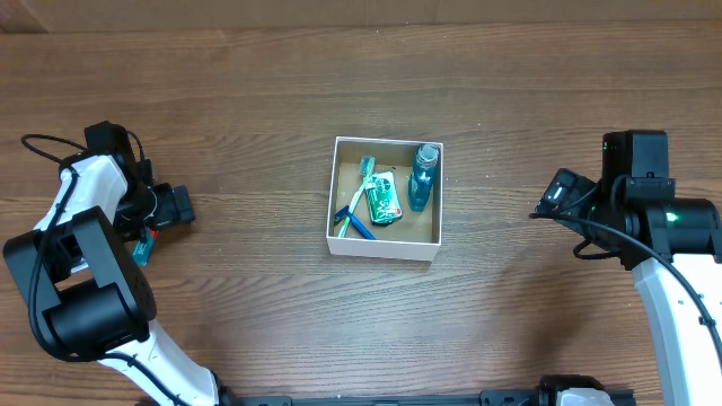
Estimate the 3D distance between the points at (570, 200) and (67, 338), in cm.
58.1
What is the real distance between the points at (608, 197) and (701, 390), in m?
0.242
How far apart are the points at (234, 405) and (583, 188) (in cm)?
54.6
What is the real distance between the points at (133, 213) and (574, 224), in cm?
63.3
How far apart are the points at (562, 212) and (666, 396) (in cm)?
25.8
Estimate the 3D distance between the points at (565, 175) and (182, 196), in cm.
60.3
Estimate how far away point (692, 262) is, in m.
0.450
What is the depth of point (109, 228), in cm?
50.0
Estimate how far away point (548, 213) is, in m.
0.681
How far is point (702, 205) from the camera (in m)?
0.474
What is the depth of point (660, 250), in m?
0.454
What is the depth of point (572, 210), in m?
0.651
